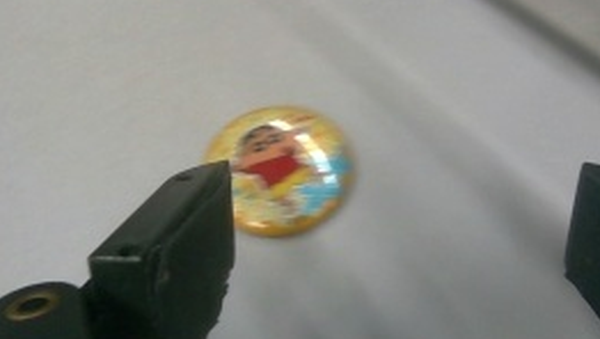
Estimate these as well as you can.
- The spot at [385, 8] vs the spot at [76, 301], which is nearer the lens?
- The spot at [76, 301]
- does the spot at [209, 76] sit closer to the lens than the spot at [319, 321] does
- No
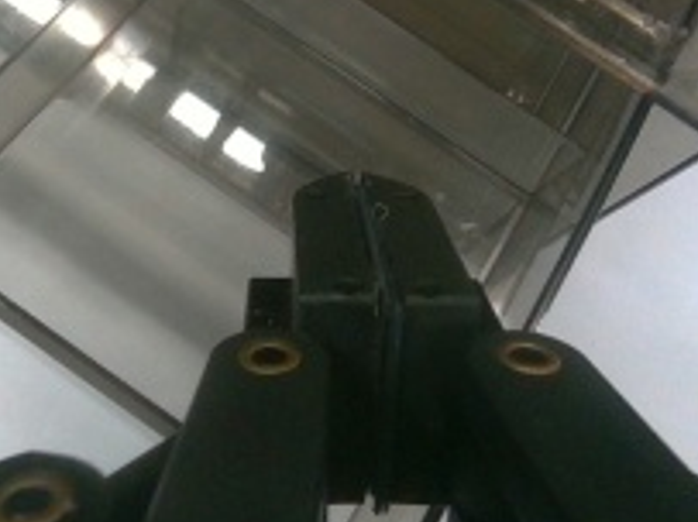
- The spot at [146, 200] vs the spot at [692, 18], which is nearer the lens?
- The spot at [692, 18]
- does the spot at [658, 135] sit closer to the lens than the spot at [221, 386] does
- No
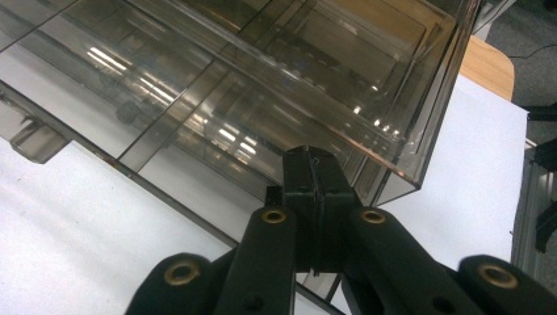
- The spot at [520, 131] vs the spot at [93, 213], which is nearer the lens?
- The spot at [93, 213]
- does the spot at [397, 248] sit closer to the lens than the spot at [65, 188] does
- Yes
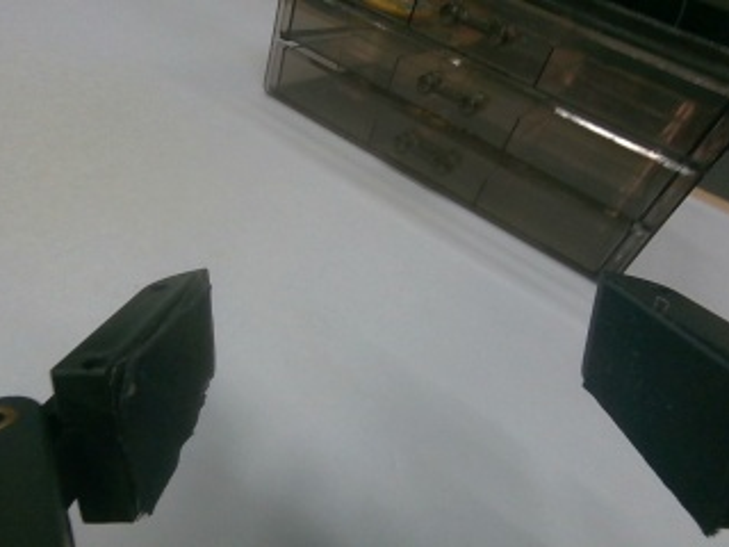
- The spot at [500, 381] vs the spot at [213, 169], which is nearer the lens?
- The spot at [500, 381]
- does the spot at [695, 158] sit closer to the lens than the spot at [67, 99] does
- Yes
